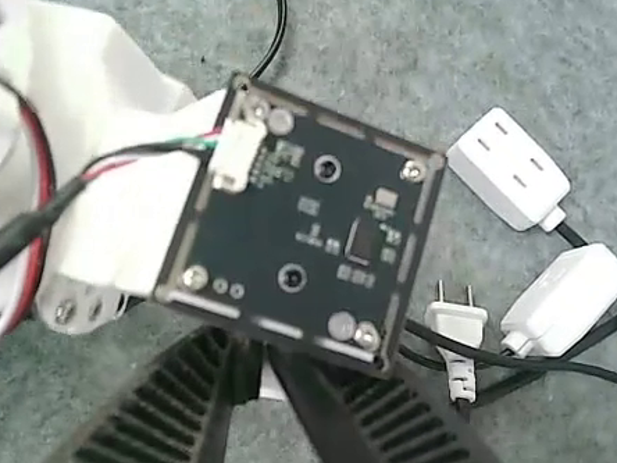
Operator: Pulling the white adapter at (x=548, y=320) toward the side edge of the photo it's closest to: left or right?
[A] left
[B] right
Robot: [B]
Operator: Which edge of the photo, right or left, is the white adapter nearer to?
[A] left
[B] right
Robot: [B]
